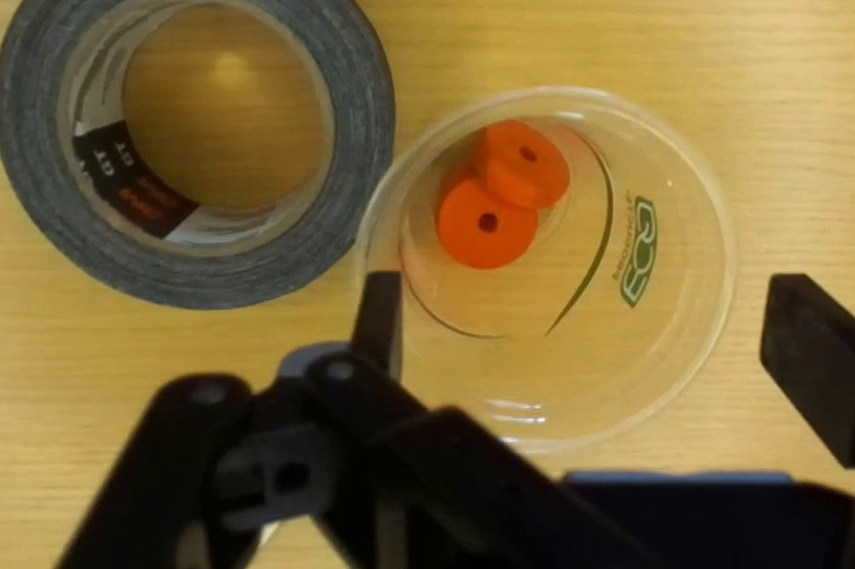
### Any idea how wide the orange token near <485, 226> is in inches?
Approx. 1.4 inches.

### how far is the tape roll near <190, 255> from the orange token near <485, 226> in real life
Report lengths in inches.
Approx. 3.9 inches.

### Depth estimate for the orange token near <485, 226>, please. Report lengths in inches.
Approx. 10.6 inches.

### Quick one: depth of the tape roll in inches?
Approx. 9.5 inches.

